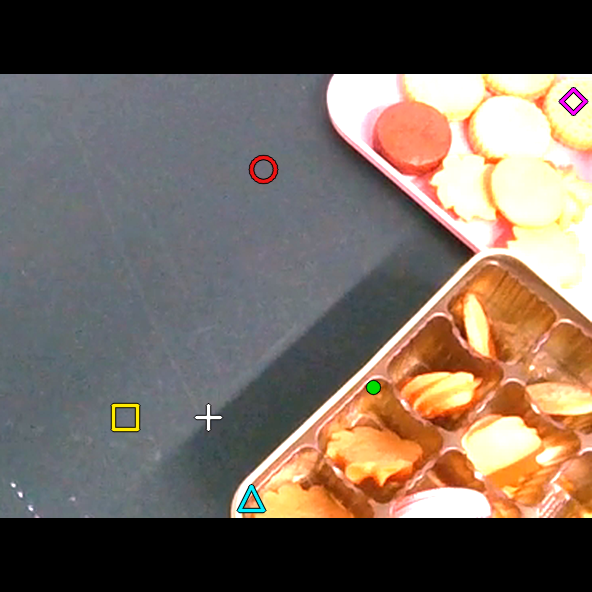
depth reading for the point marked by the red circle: 39.7 cm.
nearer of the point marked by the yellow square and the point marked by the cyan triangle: The point marked by the cyan triangle.
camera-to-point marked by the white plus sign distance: 34.4 cm.
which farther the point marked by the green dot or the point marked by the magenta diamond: The point marked by the magenta diamond.
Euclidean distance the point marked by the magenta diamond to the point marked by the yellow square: 31.2 cm.
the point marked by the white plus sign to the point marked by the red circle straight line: 14.5 cm.
